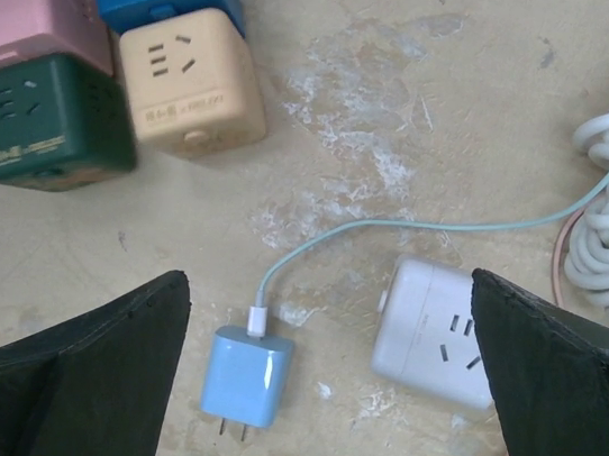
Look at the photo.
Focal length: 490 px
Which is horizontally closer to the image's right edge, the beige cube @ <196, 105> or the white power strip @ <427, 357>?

the white power strip

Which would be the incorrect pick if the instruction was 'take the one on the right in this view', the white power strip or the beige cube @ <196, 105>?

the beige cube

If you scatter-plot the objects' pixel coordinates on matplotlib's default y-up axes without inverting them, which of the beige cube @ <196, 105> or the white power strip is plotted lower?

the beige cube

